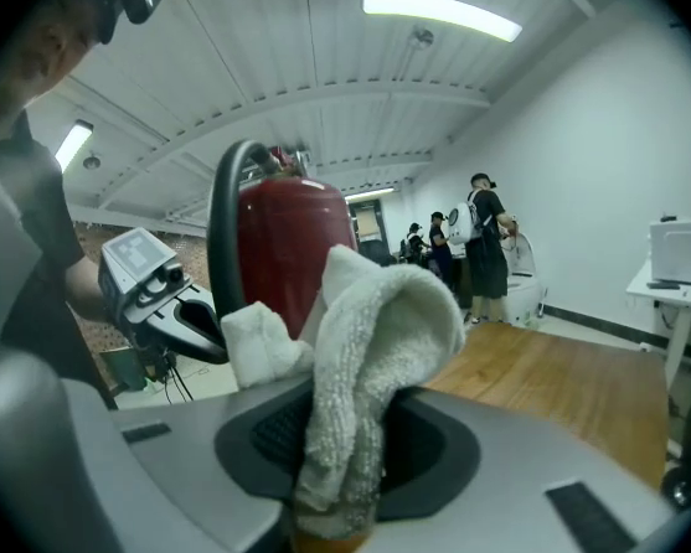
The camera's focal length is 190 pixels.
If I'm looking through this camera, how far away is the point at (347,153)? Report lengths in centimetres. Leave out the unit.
293.1

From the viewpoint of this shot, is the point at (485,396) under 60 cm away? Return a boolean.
true

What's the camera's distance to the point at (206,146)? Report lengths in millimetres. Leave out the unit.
1904

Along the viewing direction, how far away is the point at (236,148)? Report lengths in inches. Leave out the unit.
3.4

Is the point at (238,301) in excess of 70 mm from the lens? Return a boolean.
true

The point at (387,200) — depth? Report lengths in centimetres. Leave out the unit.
429.8

